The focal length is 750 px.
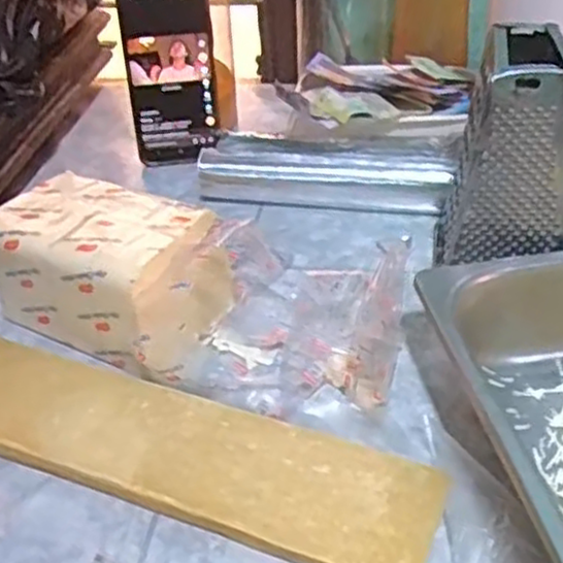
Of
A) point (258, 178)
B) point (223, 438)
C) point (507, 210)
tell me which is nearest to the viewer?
point (223, 438)

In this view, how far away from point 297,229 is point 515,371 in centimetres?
20.8

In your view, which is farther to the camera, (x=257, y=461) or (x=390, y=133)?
(x=390, y=133)

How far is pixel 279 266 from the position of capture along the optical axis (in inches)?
21.27

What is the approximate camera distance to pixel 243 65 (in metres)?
0.887

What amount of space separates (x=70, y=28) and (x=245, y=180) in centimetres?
24.0

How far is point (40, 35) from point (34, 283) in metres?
0.269

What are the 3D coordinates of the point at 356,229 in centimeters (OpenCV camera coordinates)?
(5.8, -4.1, 58.9)

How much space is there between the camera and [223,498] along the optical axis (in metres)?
0.375

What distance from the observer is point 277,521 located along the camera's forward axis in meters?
0.365

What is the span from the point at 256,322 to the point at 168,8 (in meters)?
0.295

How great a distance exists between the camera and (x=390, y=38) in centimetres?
74.6

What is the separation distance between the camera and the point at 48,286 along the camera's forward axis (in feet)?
1.529

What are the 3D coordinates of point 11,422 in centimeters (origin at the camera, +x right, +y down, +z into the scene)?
(-15.2, 8.0, 42.4)

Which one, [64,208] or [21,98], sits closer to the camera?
[64,208]

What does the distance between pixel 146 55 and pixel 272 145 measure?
134 millimetres

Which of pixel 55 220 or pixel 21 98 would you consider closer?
pixel 55 220

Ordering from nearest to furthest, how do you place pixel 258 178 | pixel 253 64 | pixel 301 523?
pixel 301 523
pixel 258 178
pixel 253 64

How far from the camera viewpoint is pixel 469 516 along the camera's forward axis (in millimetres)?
368

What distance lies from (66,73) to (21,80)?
101 millimetres

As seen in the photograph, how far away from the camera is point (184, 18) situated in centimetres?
62.4

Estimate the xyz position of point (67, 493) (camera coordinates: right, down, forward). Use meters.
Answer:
(-0.114, 0.112, 0.400)

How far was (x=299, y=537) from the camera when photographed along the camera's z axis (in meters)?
0.358
